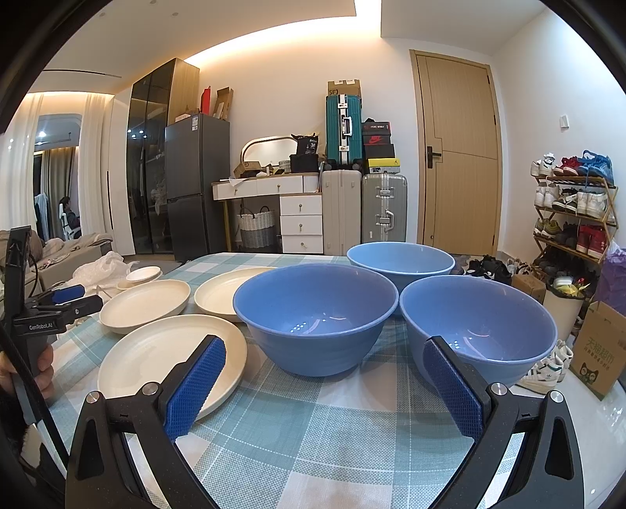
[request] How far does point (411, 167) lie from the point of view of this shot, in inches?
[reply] 79.5 in
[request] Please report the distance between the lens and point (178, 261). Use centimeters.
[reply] 219.3 cm
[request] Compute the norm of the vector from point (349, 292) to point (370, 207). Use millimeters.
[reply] 1561 mm
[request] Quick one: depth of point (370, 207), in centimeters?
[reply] 174.0 cm
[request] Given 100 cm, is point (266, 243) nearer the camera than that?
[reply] nope
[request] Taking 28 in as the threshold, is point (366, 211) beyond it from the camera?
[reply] yep
